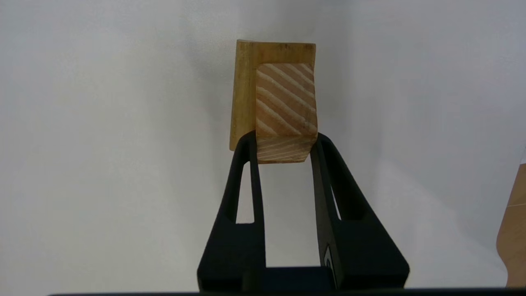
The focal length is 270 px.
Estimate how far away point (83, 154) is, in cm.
18.0
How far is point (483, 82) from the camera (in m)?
0.175
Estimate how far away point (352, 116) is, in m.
0.180
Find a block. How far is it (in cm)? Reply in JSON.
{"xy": [274, 93], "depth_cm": 10.7}
